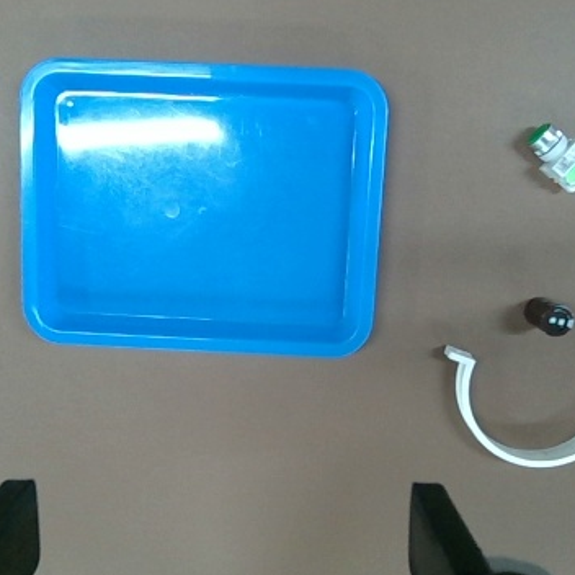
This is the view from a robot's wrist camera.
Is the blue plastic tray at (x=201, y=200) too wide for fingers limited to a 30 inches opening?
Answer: No.
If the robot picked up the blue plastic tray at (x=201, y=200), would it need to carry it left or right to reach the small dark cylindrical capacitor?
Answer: Right.
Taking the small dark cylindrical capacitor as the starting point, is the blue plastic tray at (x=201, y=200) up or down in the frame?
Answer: Up.
